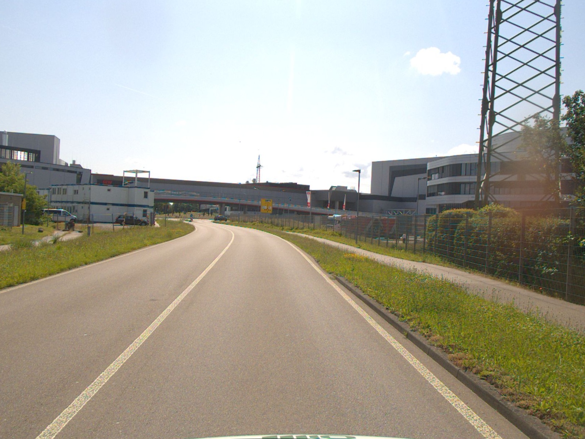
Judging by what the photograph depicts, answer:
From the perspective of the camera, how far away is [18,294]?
36.2ft

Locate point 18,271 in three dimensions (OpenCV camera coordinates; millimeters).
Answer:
(-6277, 1131, 13354)

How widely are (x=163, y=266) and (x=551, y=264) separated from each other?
10.7 m

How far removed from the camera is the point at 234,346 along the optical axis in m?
6.96

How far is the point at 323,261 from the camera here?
19.7 m

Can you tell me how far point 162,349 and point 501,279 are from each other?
41.0 ft

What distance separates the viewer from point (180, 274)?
15.5 meters

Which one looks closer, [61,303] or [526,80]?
[61,303]

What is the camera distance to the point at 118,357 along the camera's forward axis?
636 cm

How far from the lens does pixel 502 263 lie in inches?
683

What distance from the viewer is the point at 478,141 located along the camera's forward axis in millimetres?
29838

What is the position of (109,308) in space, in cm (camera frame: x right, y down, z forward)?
(-303, 140, 971)

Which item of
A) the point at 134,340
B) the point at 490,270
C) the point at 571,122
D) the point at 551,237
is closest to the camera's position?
the point at 134,340

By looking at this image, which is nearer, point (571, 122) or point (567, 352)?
point (567, 352)

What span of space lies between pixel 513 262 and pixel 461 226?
162 inches

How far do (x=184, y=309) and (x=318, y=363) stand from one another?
4068 mm

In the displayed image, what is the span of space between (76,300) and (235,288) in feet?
11.4

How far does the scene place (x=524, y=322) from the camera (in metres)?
8.54

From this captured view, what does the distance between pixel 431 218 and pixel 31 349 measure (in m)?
22.4

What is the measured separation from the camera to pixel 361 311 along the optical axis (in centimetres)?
999

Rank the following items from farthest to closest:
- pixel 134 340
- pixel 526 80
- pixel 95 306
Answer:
1. pixel 526 80
2. pixel 95 306
3. pixel 134 340

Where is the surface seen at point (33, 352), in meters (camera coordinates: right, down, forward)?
(-2.89, 1.41, 6.53)

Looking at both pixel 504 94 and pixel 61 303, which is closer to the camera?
pixel 61 303
